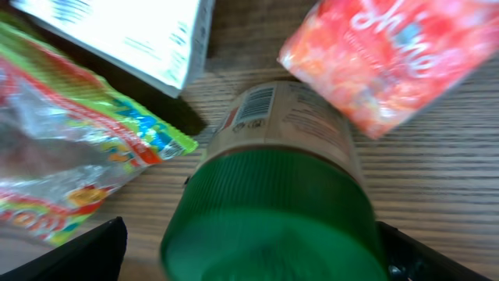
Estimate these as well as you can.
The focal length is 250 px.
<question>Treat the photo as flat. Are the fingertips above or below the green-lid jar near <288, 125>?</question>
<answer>below</answer>
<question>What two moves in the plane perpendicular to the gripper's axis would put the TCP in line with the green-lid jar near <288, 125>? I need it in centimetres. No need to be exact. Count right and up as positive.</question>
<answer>1, 4</answer>
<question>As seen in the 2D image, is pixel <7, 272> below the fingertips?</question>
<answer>yes</answer>
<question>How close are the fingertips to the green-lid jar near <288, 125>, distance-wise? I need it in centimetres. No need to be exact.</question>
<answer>4</answer>
